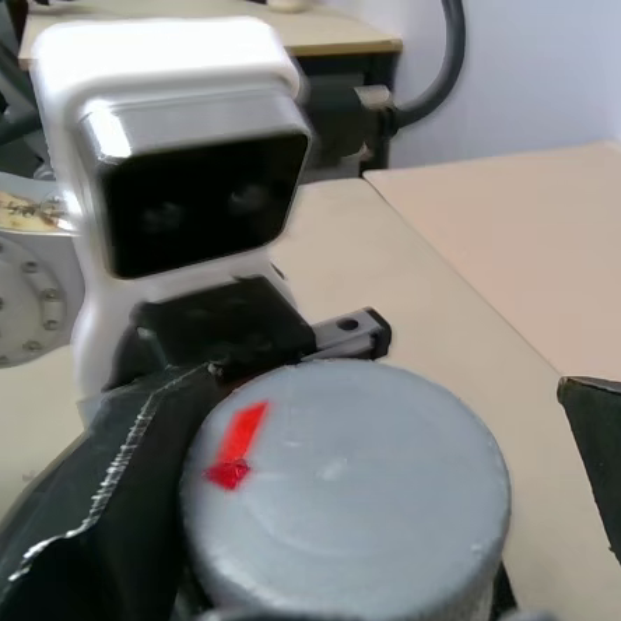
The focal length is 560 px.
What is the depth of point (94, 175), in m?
0.092
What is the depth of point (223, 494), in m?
0.073
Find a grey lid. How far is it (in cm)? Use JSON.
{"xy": [368, 509], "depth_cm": 7.5}
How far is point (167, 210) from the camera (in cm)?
10.6
